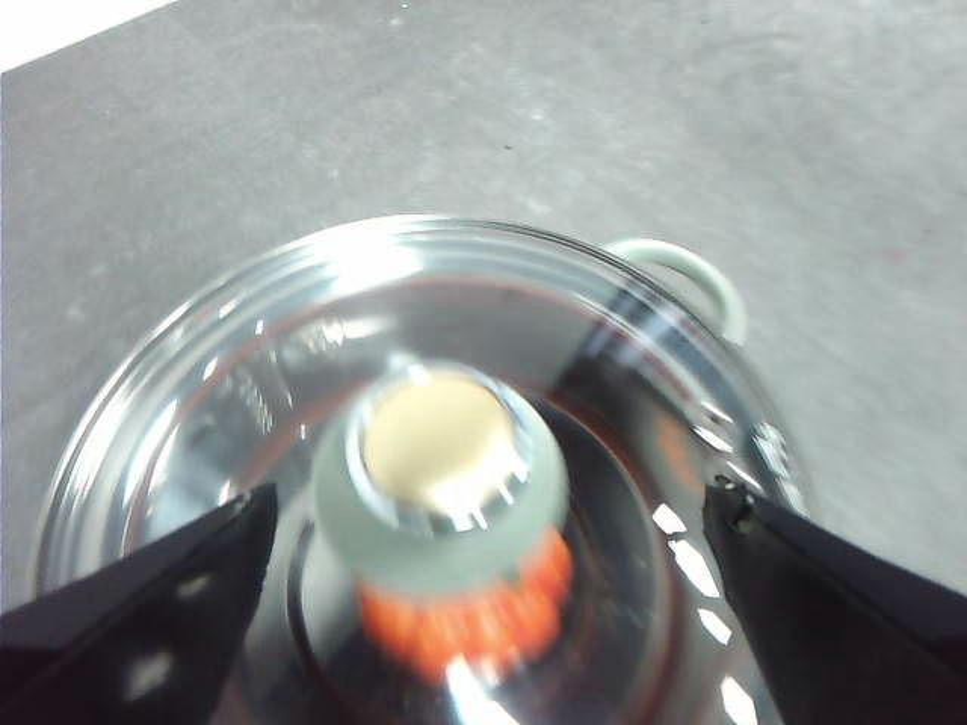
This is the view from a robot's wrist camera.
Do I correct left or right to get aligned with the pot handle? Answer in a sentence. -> To reach the pot handle, the hand has to go right.
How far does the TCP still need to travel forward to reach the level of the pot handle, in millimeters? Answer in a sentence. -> The gripper's remaining advance to be level with the pot handle is 172 millimetres.
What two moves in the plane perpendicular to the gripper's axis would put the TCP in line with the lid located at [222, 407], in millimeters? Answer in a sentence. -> The sideways and vertical offset from the gripper's axis to the lid located at [222, 407] is 106 millimetres to the left and 38 millimetres down.
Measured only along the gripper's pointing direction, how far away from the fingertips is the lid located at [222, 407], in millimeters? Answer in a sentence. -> Counting only the direction the gripper points, the lid located at [222, 407] is ahead of the jaw tips by 131 millimetres.
